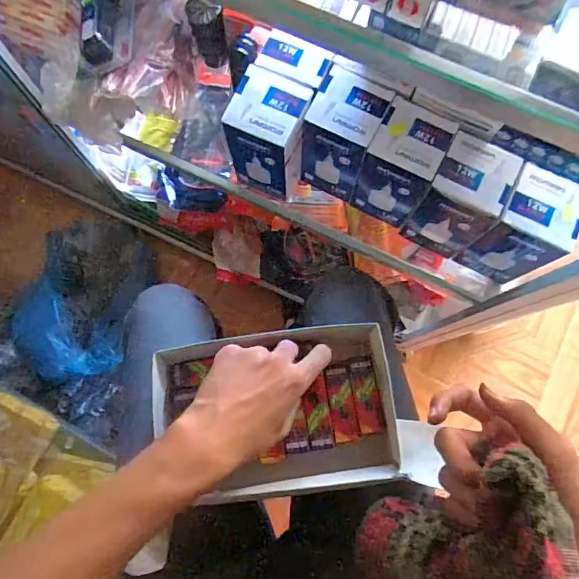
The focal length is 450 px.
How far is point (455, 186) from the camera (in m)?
0.55
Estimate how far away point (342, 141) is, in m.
0.57
